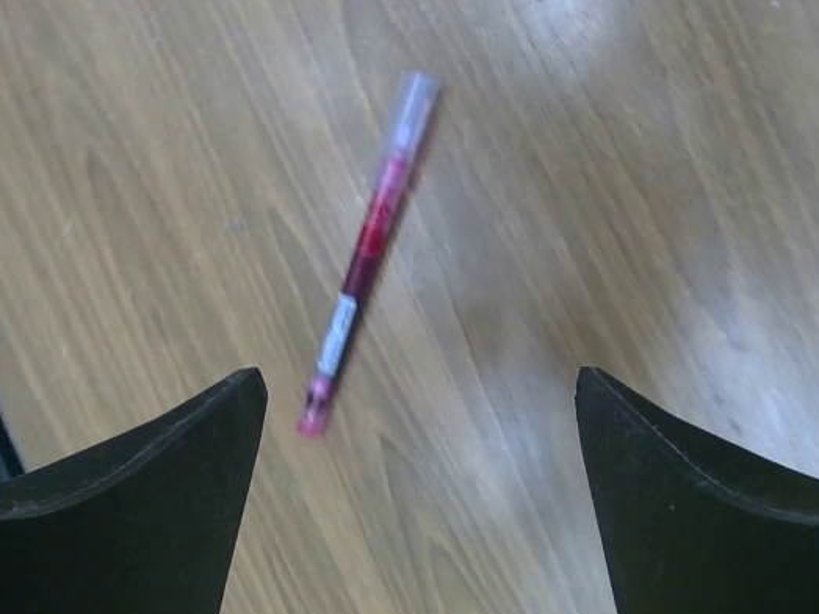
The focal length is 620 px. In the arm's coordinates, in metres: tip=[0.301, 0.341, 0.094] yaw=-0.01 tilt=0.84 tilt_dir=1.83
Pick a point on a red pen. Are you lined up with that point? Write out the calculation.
Red pen: pixel (418, 88)
Spot straight below the gripper: (484, 341)
Error right in the image ~ -0.020 m
Error up in the image ~ 0.089 m
Image right, in the arm's axes = (cos(yaw), sin(yaw)) = (cos(-0.01), sin(-0.01)) = (1.000, -0.010)
Image up, in the arm's axes = (-sin(yaw), cos(yaw)) = (0.010, 1.000)
Move = error right * image right + error up * image up = -0.020 * (1.000, -0.010) + 0.089 * (0.010, 1.000) = (-0.019, 0.089) m
New position = tip + move = (0.301, 0.341) + (-0.019, 0.089) = (0.282, 0.430) m
Length of the move = sqrt((-0.019)**2 + 0.089**2) = 0.091 m
Lined up (within 0.02 m)? 0.091 >= 0.02, so no
